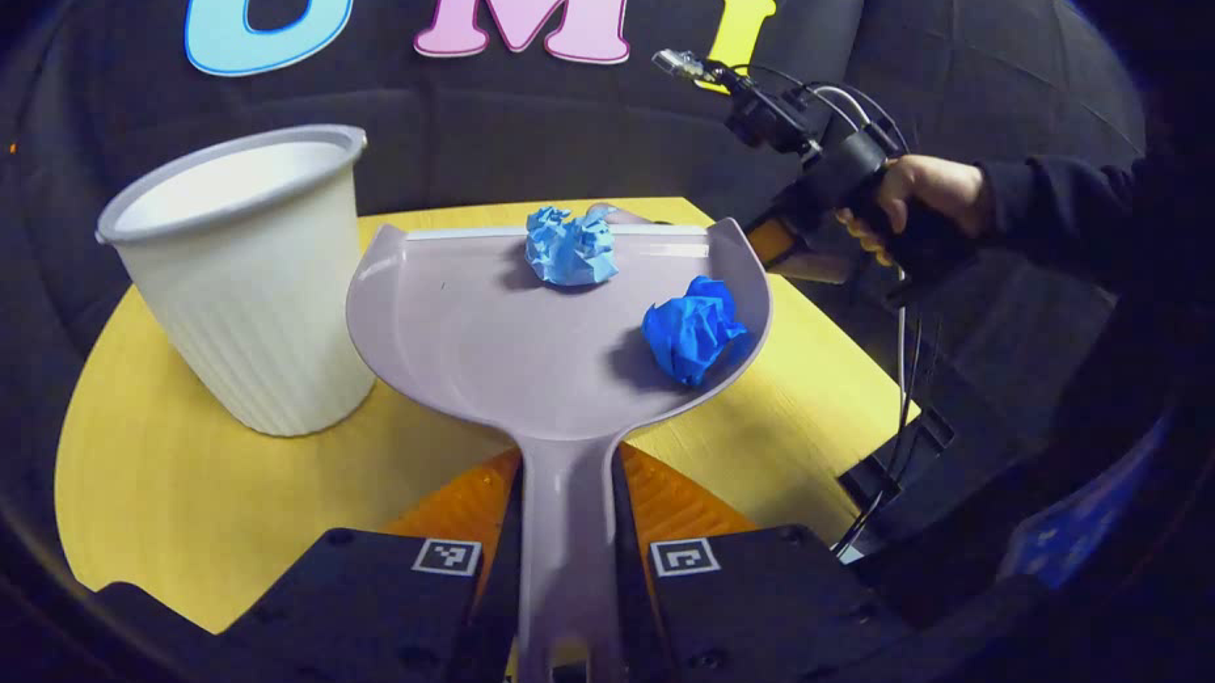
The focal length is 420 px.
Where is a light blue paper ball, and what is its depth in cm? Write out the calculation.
Position in the image: (569, 247)
Opposite edges: (526, 246), (612, 246)
Size in pixels = 612 - 526 = 86 px
True size ~ 3.9 cm
Distance = focal length * true size / size in pixels = 420 * 3.9 / 86 = 19.0 cm
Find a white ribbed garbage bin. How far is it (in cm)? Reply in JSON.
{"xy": [252, 266], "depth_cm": 15.4}
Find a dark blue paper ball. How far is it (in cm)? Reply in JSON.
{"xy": [695, 328], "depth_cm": 15.4}
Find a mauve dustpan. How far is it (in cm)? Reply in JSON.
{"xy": [514, 331], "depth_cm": 17.8}
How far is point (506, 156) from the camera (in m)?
0.574
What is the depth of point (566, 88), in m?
0.520
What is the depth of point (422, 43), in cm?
40.5
